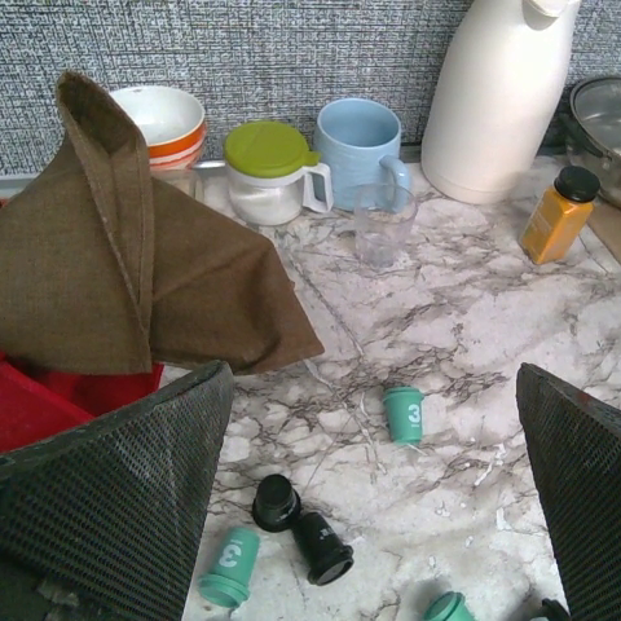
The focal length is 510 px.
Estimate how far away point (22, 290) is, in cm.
39.2
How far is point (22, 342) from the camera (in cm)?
39.4
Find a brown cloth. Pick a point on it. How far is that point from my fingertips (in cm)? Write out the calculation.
Where the fingertips would meet: at (356, 373), depth: about 15.0 cm
Brown cloth: at (102, 271), depth: about 40.7 cm
Ahead = object depth - fingertip depth = 40.7 - 15.0 = 25.7 cm
Right of the fingertips: about -21.6 cm
Down from the fingertips: about -5.1 cm
Distance = sqrt(ahead^2 + right^2 + down^2) = sqrt(25.7^2 + (-21.6)^2 + (-5.1)^2) = 34.0 cm
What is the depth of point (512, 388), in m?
0.475
